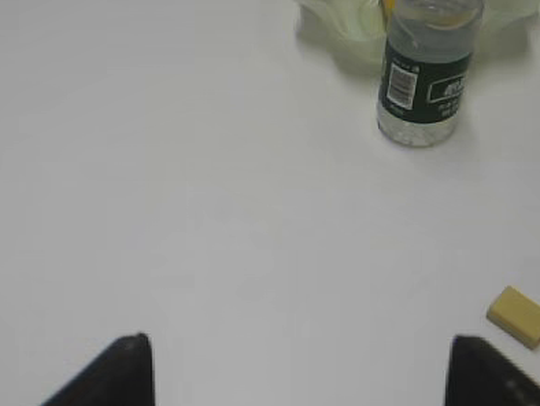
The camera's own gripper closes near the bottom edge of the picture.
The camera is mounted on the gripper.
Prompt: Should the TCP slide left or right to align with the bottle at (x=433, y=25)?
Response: right

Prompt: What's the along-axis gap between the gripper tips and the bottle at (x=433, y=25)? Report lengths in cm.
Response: 32.8 centimeters

